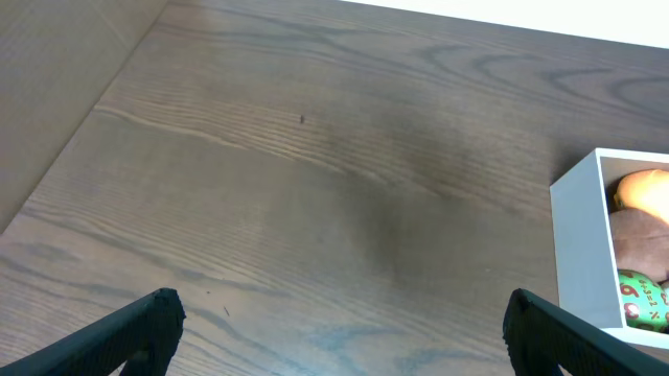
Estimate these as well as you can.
Would a 28 cm advance of the TCP along its approach vector fall short of the green ball?
No
what's the side-to-side gap from the fingers to the green ball
It comes to 29.2 cm right.
How far is the brown toy near (640, 231) from me, looking through this camera?
About 34.6 cm from the camera.
how much do we shift the wrist sideways to center the fingers on the brown toy near (640, 231)
Around 31.3 cm right.
